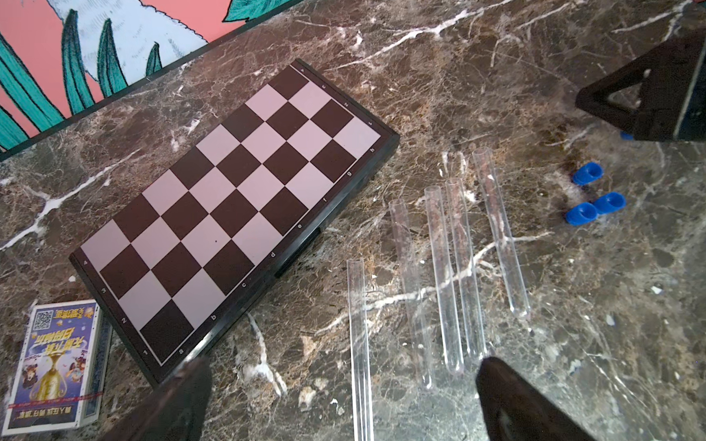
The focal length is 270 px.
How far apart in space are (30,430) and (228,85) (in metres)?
0.336

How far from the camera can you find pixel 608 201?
0.850 feet

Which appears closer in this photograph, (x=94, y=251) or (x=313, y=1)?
(x=94, y=251)

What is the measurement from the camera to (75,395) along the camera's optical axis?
20.3 cm

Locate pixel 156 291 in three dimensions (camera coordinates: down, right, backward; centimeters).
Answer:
(5.4, -16.1, -21.7)

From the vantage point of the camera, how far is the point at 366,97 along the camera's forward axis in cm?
31.2

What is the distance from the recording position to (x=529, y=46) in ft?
1.099

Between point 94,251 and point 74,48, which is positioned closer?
point 94,251

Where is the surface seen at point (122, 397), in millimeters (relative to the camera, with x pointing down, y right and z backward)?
(137, -190, -219)

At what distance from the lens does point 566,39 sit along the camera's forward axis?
33.8 cm

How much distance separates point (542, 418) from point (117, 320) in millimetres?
275

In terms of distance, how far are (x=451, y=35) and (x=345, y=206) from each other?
25.0 cm

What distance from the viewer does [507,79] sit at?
320 mm

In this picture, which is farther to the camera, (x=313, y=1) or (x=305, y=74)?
(x=313, y=1)

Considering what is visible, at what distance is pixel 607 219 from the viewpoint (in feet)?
0.884

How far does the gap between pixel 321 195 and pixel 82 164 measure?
27.4 centimetres

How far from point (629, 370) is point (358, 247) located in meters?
0.233

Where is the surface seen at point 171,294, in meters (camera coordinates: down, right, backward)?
(0.057, -0.148, -0.217)

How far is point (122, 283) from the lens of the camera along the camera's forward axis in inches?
8.61

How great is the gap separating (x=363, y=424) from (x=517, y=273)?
0.175 m

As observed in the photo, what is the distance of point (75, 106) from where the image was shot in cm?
32.3

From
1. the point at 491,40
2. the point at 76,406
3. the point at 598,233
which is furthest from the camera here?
the point at 491,40

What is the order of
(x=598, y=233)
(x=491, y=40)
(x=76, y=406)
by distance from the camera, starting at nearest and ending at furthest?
(x=76, y=406), (x=598, y=233), (x=491, y=40)
